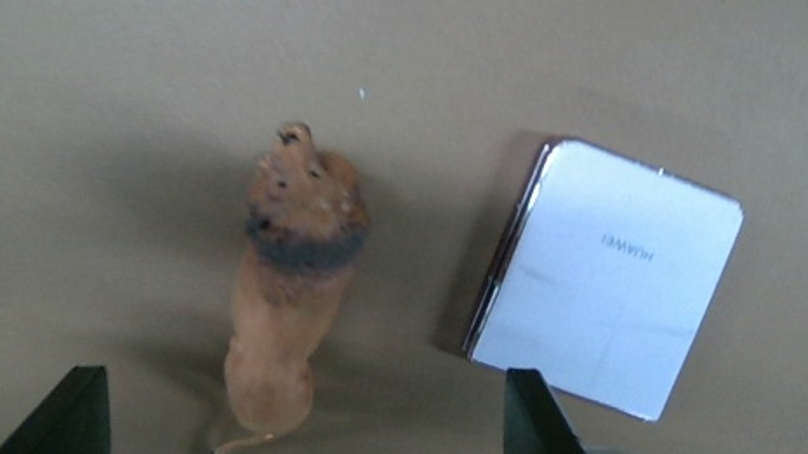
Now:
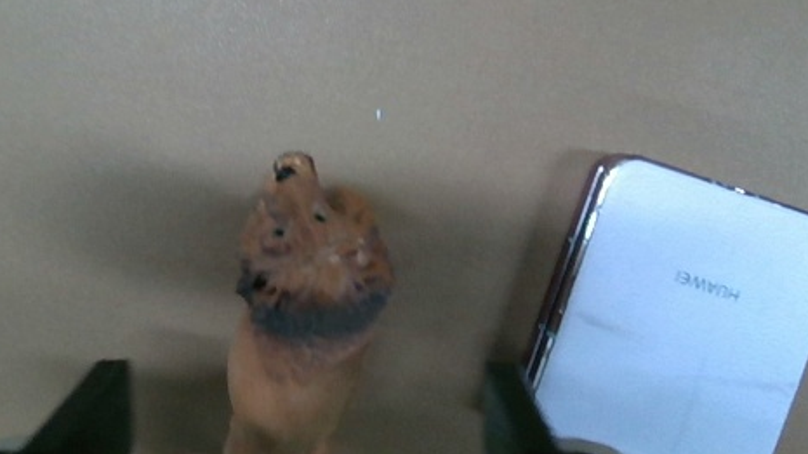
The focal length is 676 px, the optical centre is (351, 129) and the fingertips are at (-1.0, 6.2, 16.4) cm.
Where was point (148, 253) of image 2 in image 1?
[163, 203]
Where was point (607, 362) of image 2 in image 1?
[542, 308]
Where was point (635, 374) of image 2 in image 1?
[564, 318]
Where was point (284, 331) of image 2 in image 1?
[282, 261]
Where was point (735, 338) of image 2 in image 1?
[648, 291]
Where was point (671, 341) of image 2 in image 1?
[596, 292]
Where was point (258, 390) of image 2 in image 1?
[257, 311]
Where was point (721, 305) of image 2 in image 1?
[638, 264]
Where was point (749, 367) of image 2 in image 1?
[658, 316]
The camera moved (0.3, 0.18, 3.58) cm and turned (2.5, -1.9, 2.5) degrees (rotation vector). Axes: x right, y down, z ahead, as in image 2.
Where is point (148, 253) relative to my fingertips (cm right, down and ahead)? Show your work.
Same point in image 1: (163, 203)
Lens distortion: small
Without the rotation = (163, 203) rotated by (-2.5, 1.9, -2.5) degrees = (190, 240)
Disparity in x = 190 − 148 = 42 px
Pixels from centre = 190 − 351 = -161 px
Depth = (focal length × move right − pixels from centre × move ahead) ÷ disparity = (676 × 0.3 − (-161) × 3.58) ÷ 42 = (202.8 − (-576.38)) ÷ 42 = 779.18 ÷ 42 = 18.6 cm
Right of the camera = (x − centre x) × depth ÷ focal length = (148 − 351) × 18.6 ÷ 676 = -5.6 cm
Down from the camera = (y − centre y) × depth ÷ focal length = (253 − 129) × 18.6 ÷ 676 = 3.4 cm
From the fingertips = (right, down, depth) − fingertips = (-5.6, 3.4, 18.6) − (-1.0, 6.2, 16.4) = (-4.6, -2.8, 2.2) cm
Would the fingertips close on that exact spot? no
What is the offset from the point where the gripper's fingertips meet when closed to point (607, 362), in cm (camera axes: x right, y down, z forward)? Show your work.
Same point in image 1: (542, 308)
Lens distortion: small
Without the rotation = (542, 308) rotated by (-2.5, 1.9, -2.5) degrees = (577, 333)
Disparity in x = 577 − 607 = -30 px
Pixels from centre = 577 − 351 = 226 px
Depth = (focal length × move right − pixels from centre × move ahead) ÷ disparity = (676 × 0.3 − 226 × 3.58) ÷ (-30) = (202.8 − 809.08) ÷ (-30) = -606.28 ÷ (-30) = 20.2 cm
Right of the camera = (x − centre x) × depth ÷ focal length = (607 − 351) × 20.2 ÷ 676 = 7.6 cm
Down from the camera = (y − centre y) × depth ÷ focal length = (362 − 129) × 20.2 ÷ 676 = 7.0 cm
From the fingertips = (right, down, depth) − fingertips = (7.6, 7.0, 20.2) − (-1.0, 6.2, 16.4) = (8.6, 0.8, 3.8) cm
Would the fingertips close on that exact spot? no
